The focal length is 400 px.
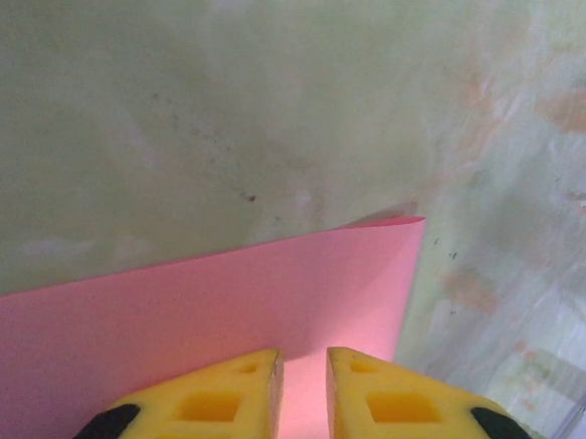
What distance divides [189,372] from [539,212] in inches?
6.83

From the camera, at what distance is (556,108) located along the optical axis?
15.5cm

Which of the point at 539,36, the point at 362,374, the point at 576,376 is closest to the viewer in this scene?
the point at 362,374

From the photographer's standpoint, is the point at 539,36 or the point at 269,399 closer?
the point at 269,399

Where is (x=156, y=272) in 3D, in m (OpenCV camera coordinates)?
(-0.023, 0.009, 0.066)

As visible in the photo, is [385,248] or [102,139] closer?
[102,139]

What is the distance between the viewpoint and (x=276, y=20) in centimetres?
6.6

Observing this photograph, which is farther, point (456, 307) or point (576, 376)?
point (576, 376)

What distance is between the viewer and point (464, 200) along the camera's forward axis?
0.13 metres

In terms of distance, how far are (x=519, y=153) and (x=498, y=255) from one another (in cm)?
4.4

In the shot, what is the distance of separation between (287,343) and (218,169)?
0.153 ft

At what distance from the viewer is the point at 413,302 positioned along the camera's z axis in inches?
5.09

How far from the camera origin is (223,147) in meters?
0.07

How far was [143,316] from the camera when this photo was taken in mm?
67

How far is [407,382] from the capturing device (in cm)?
7.2

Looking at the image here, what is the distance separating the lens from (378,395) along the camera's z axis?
70mm

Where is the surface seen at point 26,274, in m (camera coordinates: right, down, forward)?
(-0.037, 0.008, 0.054)

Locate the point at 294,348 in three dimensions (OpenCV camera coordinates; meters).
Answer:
(0.000, 0.031, 0.095)

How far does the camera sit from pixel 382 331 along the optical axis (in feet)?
0.39

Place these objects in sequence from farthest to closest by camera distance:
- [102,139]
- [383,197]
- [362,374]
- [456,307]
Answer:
1. [456,307]
2. [383,197]
3. [362,374]
4. [102,139]

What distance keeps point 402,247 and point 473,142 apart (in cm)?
4.2

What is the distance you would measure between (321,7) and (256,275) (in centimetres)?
5.2

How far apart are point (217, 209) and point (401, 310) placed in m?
0.08
